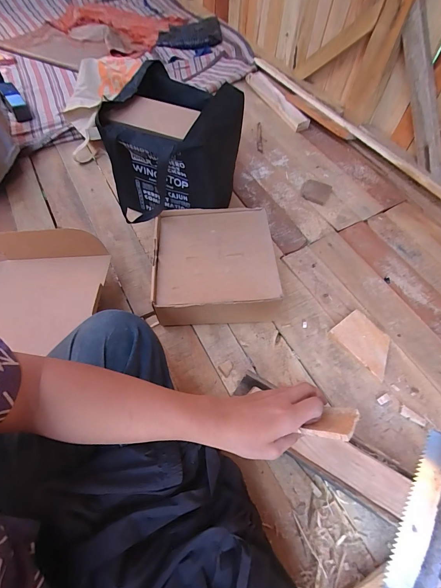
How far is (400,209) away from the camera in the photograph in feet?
2.81

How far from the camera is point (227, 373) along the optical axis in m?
0.61

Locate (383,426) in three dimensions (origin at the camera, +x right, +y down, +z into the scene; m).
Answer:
(0.310, 0.254, 0.567)

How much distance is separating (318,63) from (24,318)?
121.9 centimetres

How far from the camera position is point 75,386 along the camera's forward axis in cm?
32.0

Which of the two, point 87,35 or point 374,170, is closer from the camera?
point 374,170

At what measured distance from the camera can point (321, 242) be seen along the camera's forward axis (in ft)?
2.60

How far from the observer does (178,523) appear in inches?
13.89

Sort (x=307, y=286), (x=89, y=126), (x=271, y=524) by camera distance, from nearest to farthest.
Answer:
(x=271, y=524) → (x=307, y=286) → (x=89, y=126)

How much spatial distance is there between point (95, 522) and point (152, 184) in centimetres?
65.4

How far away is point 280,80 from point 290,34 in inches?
6.42

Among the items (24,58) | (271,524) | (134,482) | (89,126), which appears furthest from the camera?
(24,58)

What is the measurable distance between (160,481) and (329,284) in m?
0.57

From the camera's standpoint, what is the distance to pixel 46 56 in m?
1.30

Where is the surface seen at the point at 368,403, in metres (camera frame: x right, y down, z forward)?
(0.292, 0.216, 0.587)

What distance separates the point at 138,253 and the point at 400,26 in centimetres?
92.3

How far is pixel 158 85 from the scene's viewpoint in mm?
665

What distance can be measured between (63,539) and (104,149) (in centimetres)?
99.2

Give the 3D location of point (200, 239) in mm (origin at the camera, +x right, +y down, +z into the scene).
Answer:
(-47, -125, 673)

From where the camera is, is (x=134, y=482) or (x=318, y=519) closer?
(x=134, y=482)

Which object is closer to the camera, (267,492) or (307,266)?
(267,492)

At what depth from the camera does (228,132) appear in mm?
596

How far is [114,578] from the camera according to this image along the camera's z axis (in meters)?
0.30
